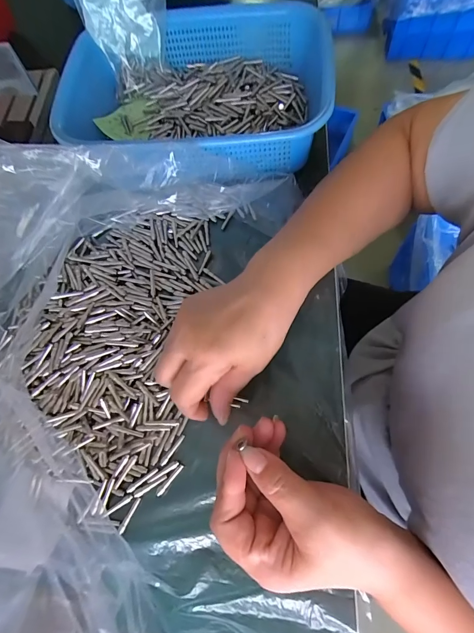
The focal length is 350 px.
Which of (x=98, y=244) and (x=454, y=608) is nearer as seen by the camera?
(x=454, y=608)

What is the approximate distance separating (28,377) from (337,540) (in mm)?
271

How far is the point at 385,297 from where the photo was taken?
1.848 ft

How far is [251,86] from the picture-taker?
1.386ft

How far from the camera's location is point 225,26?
42.4 cm

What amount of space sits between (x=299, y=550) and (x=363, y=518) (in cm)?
4.4

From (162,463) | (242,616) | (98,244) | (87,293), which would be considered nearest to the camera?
(242,616)

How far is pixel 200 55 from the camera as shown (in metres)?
0.46

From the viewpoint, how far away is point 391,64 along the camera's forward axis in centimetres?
165.6

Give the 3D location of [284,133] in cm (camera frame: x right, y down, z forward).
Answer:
(4.3, -16.6, 31.6)

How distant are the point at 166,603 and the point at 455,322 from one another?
28.0cm

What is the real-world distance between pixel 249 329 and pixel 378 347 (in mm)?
249

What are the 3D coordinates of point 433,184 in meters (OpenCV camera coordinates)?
(0.158, -0.106, 0.275)

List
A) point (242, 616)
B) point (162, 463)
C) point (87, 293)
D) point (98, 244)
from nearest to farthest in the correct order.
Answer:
1. point (242, 616)
2. point (162, 463)
3. point (87, 293)
4. point (98, 244)

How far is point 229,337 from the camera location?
0.25 meters

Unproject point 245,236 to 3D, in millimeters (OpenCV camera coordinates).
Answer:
(9, -84, 365)

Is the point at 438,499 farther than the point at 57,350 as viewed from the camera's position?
No

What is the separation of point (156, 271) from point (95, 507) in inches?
8.64

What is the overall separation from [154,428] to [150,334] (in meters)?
0.09

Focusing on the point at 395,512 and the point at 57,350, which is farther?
the point at 395,512

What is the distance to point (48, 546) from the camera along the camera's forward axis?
0.859 ft

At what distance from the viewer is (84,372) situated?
11.94 inches

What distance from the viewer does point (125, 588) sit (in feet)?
0.82
